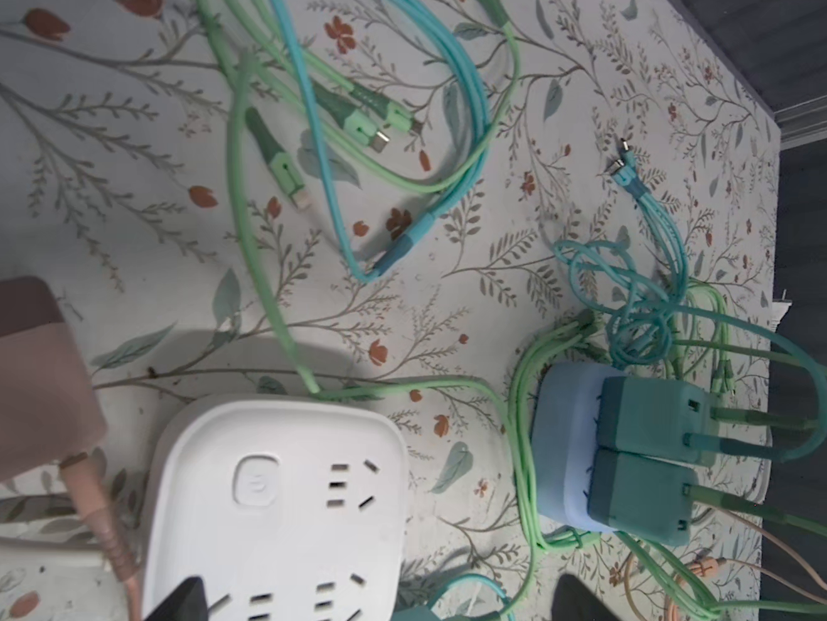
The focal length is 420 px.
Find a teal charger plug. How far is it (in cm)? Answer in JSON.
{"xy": [651, 410], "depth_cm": 23.8}
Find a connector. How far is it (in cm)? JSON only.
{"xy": [639, 502], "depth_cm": 23.5}
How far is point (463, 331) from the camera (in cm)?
23.8
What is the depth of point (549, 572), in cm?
29.2
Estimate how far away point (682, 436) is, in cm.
22.6
